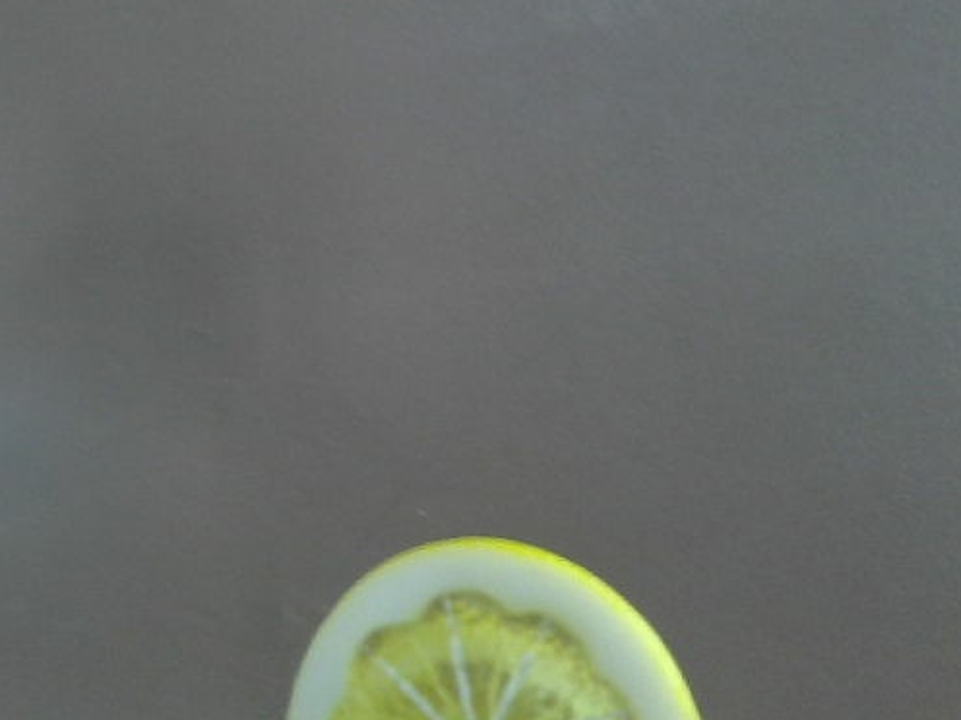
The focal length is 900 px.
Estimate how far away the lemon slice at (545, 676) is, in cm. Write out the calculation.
Physical size ~ 5.5 cm
Endpoints: (297, 676), (681, 676)
Size in pixels = 681 - 297 = 384 px
Distance = focal length * physical size / size in pixels = 900 * 5.5 / 384 = 12.9 cm
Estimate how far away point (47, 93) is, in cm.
32.0
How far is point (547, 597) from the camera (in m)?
0.13
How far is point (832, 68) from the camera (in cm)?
28.6
